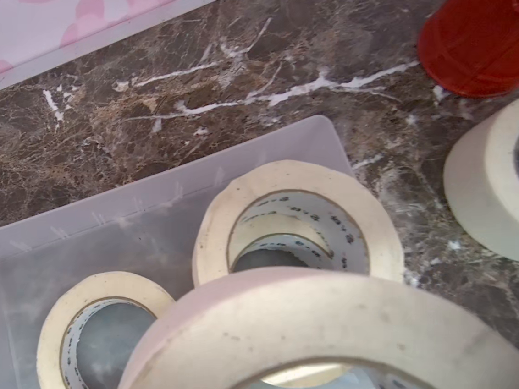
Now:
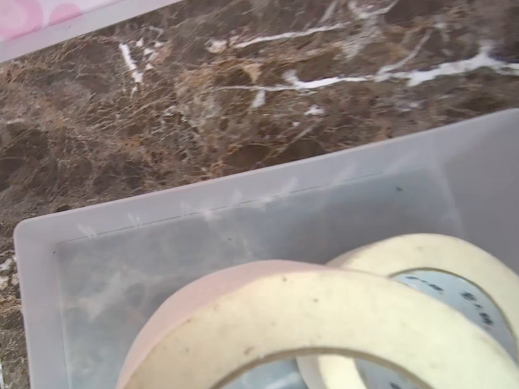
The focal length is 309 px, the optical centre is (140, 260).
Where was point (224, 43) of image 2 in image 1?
[127, 83]
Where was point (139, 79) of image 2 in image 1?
[61, 117]
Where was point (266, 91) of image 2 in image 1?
[162, 119]
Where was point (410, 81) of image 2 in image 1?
[270, 102]
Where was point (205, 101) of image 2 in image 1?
[115, 131]
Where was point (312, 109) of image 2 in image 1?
[199, 130]
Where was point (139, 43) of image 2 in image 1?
[59, 88]
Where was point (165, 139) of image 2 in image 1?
[85, 164]
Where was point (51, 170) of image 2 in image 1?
out of view
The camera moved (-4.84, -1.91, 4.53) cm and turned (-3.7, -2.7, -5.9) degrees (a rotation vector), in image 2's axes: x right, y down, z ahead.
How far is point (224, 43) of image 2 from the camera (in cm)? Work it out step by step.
Same point in image 1: (127, 83)
Lens distortion: small, but non-square pixels can throw off triangulation
Depth ≈ 24.8 cm
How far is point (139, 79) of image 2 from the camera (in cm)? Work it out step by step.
Same point in image 1: (61, 117)
Lens distortion: small, but non-square pixels can throw off triangulation
Depth ≈ 25.3 cm
